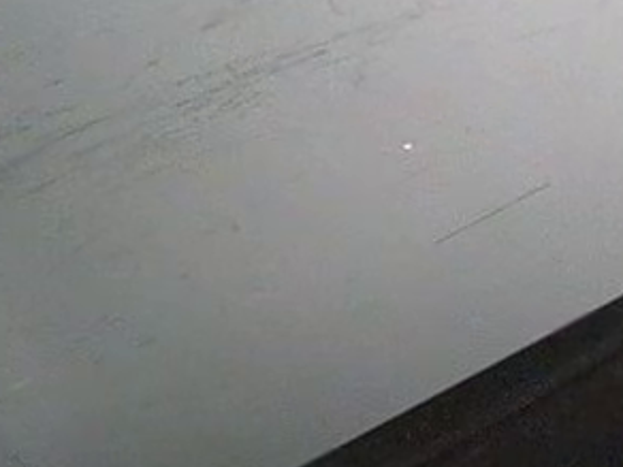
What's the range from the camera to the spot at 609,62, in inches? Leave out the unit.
28.7

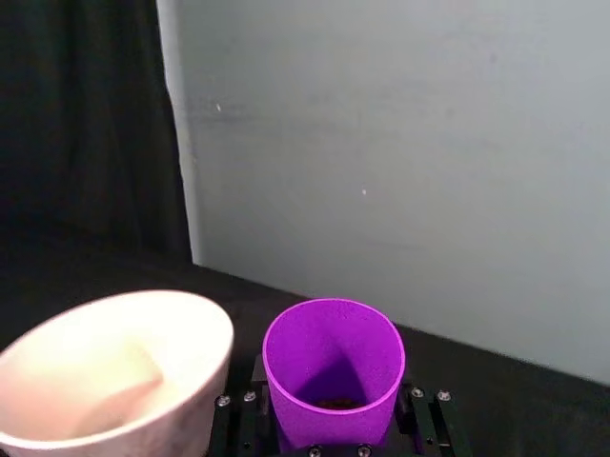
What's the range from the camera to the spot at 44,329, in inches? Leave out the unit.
9.5

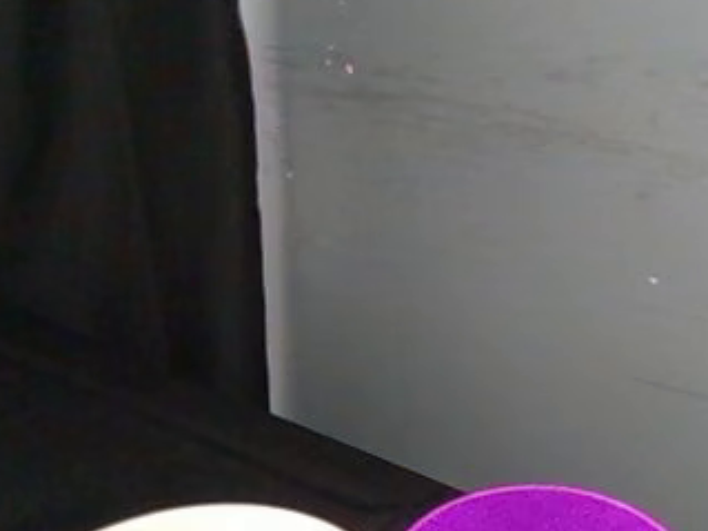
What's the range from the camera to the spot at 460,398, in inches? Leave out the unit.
33.9

